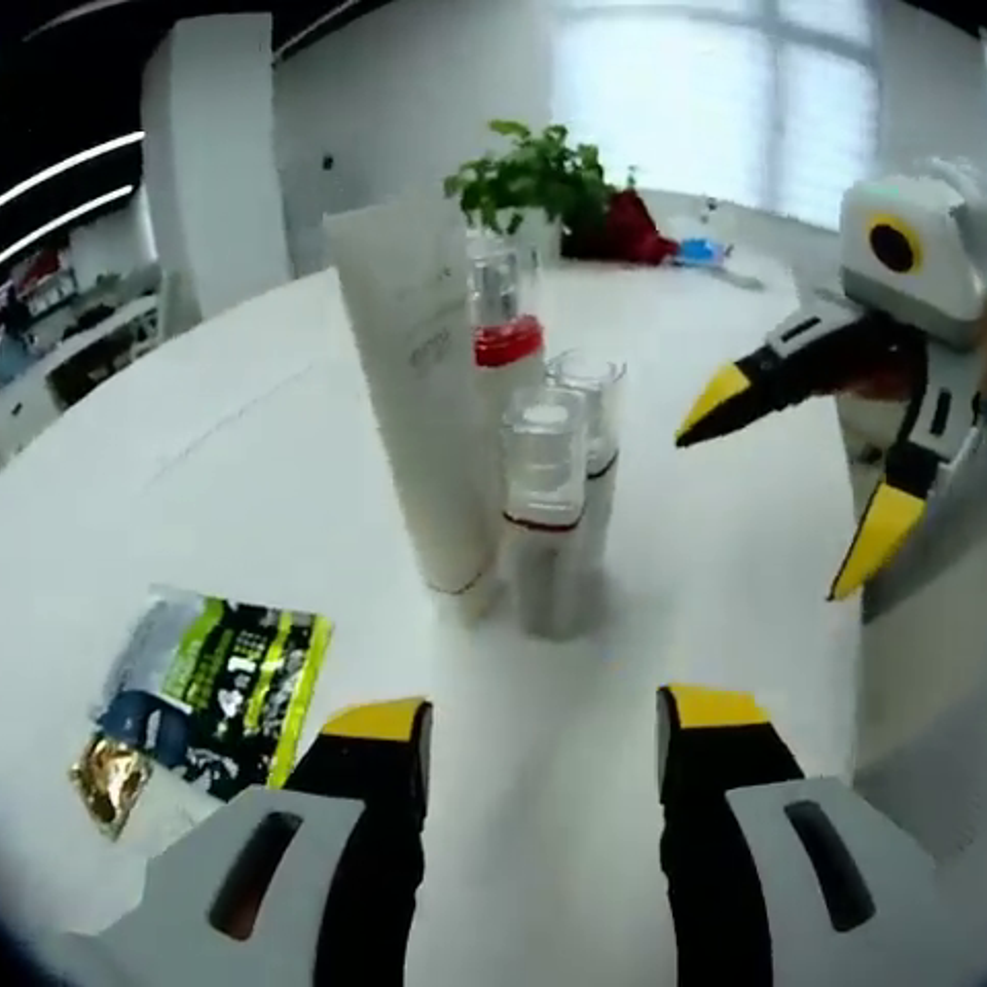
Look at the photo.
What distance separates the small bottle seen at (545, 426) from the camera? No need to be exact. 0.14 m
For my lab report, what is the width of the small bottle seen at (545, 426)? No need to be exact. 0.03 m
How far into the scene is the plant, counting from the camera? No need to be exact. 0.73 m
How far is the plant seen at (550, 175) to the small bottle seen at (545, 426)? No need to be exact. 0.86 m
